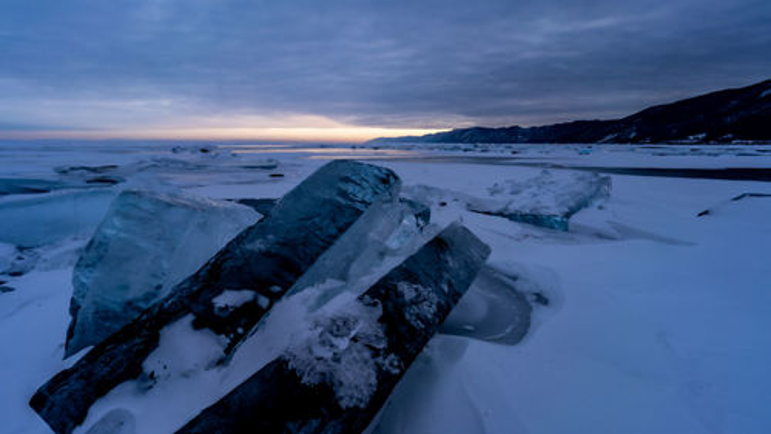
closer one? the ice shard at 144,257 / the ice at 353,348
The closer one is the ice.
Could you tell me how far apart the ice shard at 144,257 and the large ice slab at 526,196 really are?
Looks like 3.29 m.
